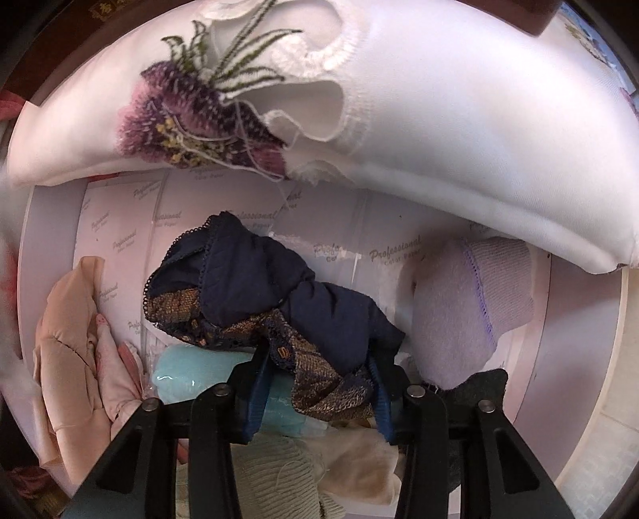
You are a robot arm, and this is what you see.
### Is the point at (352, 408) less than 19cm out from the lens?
yes

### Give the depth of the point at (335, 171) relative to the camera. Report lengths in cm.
7.9cm

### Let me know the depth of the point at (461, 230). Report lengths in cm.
12.6cm

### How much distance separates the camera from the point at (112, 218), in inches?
5.9in

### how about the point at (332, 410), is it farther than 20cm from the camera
no

